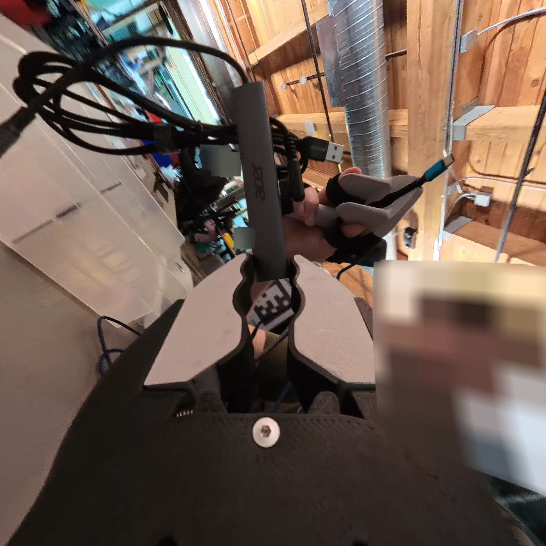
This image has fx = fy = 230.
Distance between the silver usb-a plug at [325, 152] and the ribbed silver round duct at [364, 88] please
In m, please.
2.59 m
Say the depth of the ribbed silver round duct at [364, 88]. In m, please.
2.12 m
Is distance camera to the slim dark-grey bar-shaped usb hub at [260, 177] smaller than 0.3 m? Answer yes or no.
yes
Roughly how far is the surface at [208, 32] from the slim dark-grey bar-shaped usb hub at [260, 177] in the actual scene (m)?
6.84 m
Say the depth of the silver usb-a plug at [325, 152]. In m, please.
0.23 m
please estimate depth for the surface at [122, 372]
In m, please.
0.07 m
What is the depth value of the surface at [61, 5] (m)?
3.26 m
